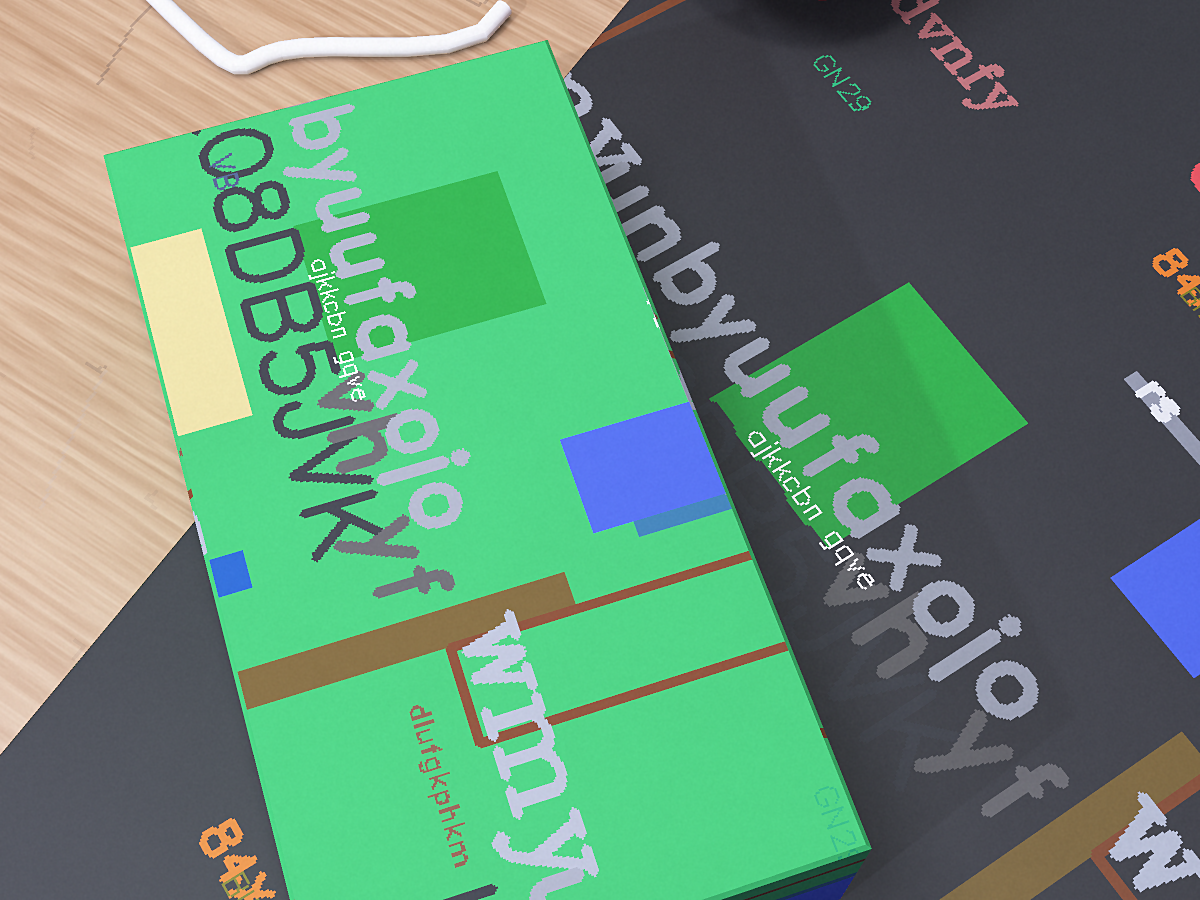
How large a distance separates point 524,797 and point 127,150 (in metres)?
0.148

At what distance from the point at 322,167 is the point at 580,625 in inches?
4.15

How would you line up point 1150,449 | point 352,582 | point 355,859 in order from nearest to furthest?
point 355,859
point 352,582
point 1150,449

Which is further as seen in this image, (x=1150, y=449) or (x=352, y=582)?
(x=1150, y=449)

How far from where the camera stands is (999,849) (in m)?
0.316

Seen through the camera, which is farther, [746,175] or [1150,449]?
[746,175]

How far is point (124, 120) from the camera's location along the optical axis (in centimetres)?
38.6

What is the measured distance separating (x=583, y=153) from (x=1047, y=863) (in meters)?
0.158

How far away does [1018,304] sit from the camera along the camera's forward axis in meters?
0.367

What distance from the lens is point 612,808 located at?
27.8 centimetres

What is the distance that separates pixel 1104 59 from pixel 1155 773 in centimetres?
16.6

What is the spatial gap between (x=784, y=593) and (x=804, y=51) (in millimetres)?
133

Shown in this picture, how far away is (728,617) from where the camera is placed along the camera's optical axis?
0.959 feet

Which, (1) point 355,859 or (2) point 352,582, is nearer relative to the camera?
(1) point 355,859

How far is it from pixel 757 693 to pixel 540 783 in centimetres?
3.9

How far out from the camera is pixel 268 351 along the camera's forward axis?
0.314m

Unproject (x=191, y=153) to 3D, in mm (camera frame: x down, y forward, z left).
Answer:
(-57, 333, 78)

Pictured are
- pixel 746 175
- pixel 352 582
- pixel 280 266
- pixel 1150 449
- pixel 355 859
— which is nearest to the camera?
pixel 355 859

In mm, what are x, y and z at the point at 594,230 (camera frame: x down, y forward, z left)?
(-41, 326, 1)

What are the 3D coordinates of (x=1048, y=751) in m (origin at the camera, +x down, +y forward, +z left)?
(0.056, 0.324, -0.084)

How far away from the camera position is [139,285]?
32.0 cm

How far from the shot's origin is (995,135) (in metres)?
0.386

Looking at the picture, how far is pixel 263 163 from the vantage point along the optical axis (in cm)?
33.2
